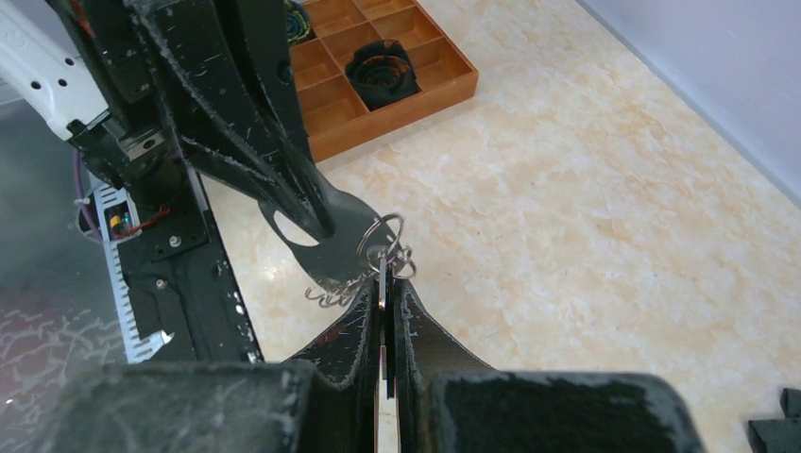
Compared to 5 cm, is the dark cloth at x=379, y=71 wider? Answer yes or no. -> yes
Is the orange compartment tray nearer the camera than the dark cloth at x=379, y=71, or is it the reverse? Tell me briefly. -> That would be the dark cloth.
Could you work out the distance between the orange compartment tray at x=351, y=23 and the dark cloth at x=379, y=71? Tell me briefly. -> Approximately 15.5 cm.
